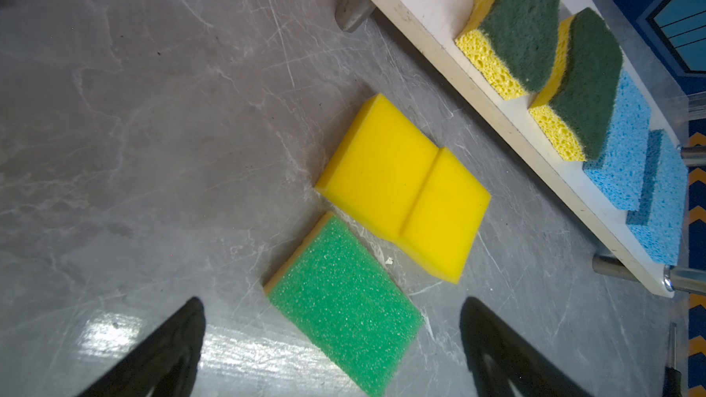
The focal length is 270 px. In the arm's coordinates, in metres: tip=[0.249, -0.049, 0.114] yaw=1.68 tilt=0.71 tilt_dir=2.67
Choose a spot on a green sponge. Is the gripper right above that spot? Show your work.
Green sponge: pixel (331, 289)
Going straight down, the gripper lands at: (268, 255)
Error right in the image ~ 0.041 m
Error up in the image ~ -0.023 m
Image right, in the arm's axes = (cos(yaw), sin(yaw)) = (cos(1.68), sin(1.68)) = (-0.109, 0.994)
Image up, in the arm's axes = (-sin(yaw), cos(yaw)) = (-0.994, -0.109)
Move = error right * image right + error up * image up = 0.041 * (-0.109, 0.994) + (-0.023) * (-0.994, -0.109) = (0.018, 0.043) m
Target = tip + move = (0.249, -0.049) + (0.018, 0.043) = (0.267, -0.006) m
Distance to move = sqrt(0.018**2 + 0.043**2) = 0.047 m
Lined up (within 0.02 m)? 0.047 >= 0.02, so no
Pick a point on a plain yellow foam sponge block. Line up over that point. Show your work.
Plain yellow foam sponge block: pixel (402, 185)
Going straight down, the gripper lands at: (268, 255)
Error right in the image ~ 0.099 m
Error up in the image ~ 0.047 m
Image right, in the arm's axes = (cos(yaw), sin(yaw)) = (cos(1.68), sin(1.68)) = (-0.109, 0.994)
Image up, in the arm's axes = (-sin(yaw), cos(yaw)) = (-0.994, -0.109)
Move = error right * image right + error up * image up = 0.099 * (-0.109, 0.994) + 0.047 * (-0.994, -0.109) = (-0.058, 0.093) m
Target = tip + move = (0.249, -0.049) + (-0.058, 0.093) = (0.191, 0.044) m
Distance to move = sqrt((-0.058)**2 + 0.093**2) = 0.110 m
Lined up before moving (within 0.02 m)? 0.110 >= 0.02, so no
